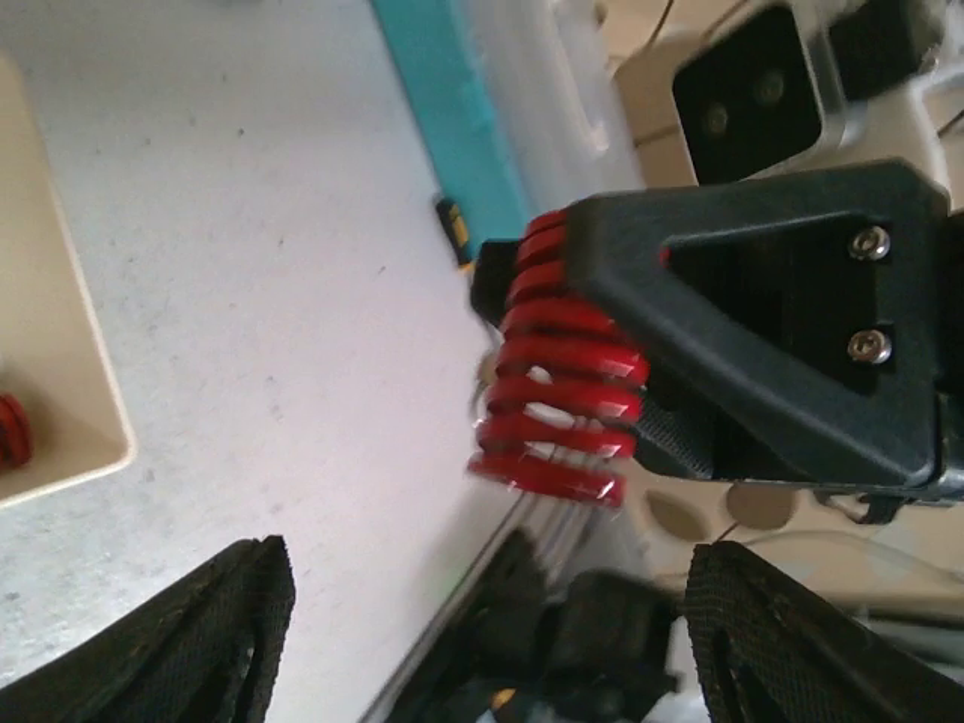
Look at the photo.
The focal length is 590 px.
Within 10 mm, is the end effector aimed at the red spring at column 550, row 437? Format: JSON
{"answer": false}
